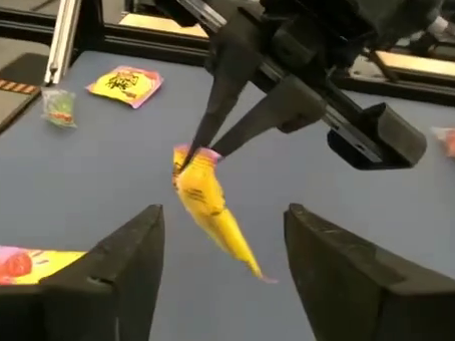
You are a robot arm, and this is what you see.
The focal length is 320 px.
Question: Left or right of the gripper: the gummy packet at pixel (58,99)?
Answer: left

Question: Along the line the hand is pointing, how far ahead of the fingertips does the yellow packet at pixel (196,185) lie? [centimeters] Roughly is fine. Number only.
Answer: 5

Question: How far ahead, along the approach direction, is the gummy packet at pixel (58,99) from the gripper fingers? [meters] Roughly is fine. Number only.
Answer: 0.27

